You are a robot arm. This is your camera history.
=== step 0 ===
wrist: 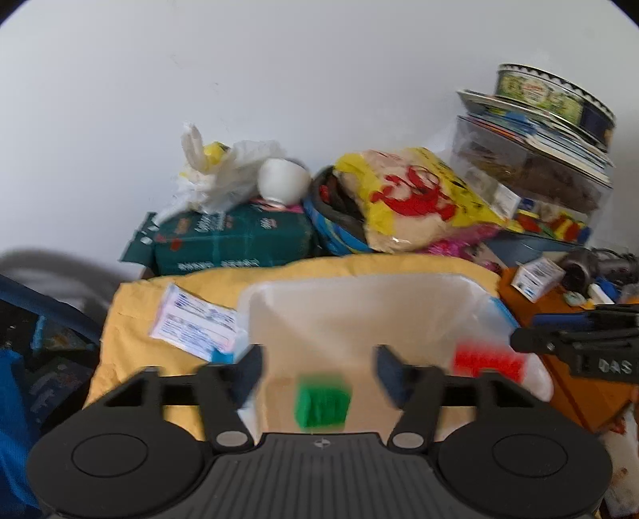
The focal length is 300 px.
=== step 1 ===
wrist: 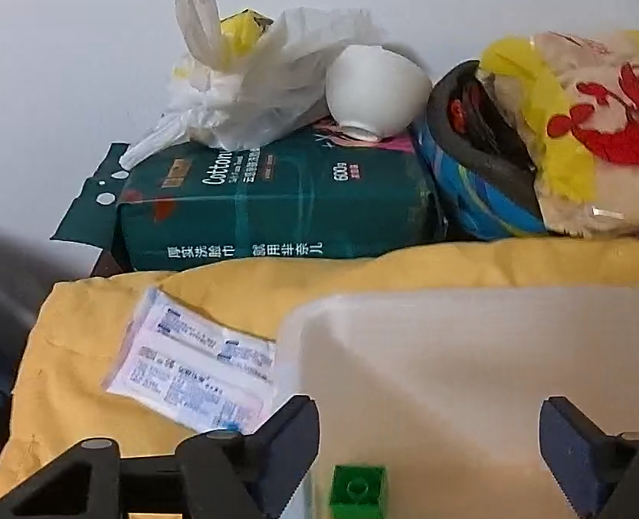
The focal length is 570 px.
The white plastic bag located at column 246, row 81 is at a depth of 43 cm.
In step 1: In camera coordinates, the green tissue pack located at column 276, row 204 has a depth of 46 cm.
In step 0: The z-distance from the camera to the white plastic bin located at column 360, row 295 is 31 cm.
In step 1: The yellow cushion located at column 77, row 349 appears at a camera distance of 39 cm.
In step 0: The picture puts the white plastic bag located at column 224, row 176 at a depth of 43 cm.
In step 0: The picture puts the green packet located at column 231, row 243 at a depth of 45 cm.
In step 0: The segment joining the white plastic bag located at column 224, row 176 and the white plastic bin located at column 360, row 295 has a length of 29 cm.
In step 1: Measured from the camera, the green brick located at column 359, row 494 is 31 cm away.
